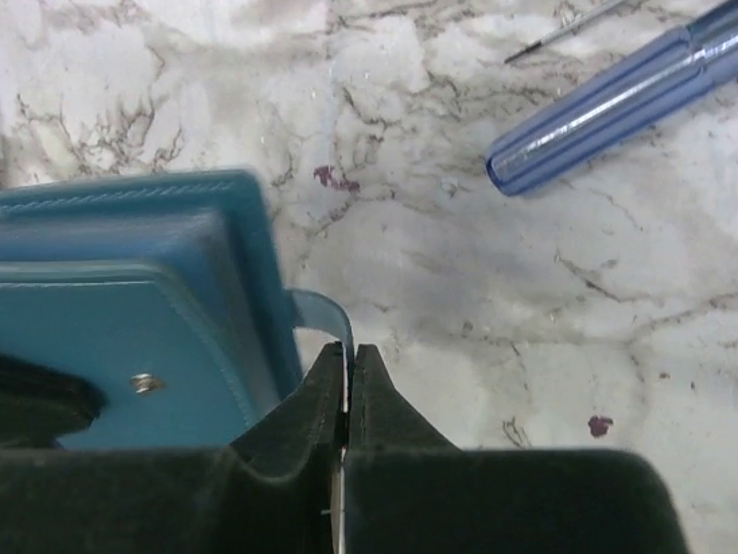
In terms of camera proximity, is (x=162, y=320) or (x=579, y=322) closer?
(x=162, y=320)

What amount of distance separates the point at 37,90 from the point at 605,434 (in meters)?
0.391

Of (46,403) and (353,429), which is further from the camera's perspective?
(46,403)

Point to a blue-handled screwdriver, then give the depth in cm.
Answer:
[643, 89], 14.8 cm

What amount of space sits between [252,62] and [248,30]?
1.4cm

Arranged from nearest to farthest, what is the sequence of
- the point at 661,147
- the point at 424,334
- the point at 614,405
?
the point at 661,147
the point at 614,405
the point at 424,334

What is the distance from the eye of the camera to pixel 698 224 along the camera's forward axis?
162 millimetres

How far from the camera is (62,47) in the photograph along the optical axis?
1.072 feet

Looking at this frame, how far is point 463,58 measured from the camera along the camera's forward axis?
193 mm

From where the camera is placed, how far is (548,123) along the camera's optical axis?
0.164 metres

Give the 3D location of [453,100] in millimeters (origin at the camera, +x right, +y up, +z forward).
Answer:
(31, 66, 198)

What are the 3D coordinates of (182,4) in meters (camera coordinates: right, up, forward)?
(-0.093, 0.136, 0.265)

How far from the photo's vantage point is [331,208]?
23.8cm

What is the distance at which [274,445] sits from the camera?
3.12 inches

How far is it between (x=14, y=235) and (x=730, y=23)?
0.179 m

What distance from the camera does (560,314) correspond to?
19.1 centimetres

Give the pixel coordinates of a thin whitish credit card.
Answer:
[344, 498]

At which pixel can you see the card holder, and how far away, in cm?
(103, 310), 11.2 cm

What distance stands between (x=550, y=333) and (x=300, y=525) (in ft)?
0.532

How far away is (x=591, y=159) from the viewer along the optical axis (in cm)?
17.5
